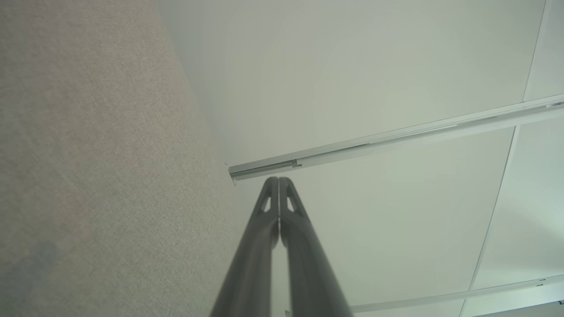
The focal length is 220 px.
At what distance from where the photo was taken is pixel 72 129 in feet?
0.50

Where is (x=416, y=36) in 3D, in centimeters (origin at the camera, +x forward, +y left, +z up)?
(52.4, -33.6, 28.5)

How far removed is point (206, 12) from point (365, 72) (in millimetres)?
440

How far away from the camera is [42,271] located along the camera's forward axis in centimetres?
11.8

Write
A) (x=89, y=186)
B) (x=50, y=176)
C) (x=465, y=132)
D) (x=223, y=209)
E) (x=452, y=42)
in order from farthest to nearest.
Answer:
(x=465, y=132) → (x=452, y=42) → (x=223, y=209) → (x=89, y=186) → (x=50, y=176)

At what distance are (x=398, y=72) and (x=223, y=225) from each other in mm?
568

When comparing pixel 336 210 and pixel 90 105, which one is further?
pixel 336 210

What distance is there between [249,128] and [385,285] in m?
1.01

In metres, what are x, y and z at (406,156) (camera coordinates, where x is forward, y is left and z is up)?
(0.697, -0.407, -0.014)

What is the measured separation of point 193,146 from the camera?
316mm

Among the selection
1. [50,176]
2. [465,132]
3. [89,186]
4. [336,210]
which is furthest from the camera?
[336,210]

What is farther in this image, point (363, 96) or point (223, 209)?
point (363, 96)

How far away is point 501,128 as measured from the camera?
0.61m

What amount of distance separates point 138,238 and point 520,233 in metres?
1.28

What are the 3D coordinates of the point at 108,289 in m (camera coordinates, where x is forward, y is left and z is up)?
(0.152, 0.125, -0.101)

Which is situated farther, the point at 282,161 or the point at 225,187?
the point at 282,161

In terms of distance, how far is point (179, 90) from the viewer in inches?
12.62

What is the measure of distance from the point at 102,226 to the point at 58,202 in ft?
0.12

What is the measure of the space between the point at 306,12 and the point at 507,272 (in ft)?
4.64

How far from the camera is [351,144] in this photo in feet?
2.26

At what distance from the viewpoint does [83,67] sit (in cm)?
17.3

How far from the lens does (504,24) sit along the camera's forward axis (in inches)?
19.17

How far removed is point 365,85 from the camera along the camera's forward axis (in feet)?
1.97
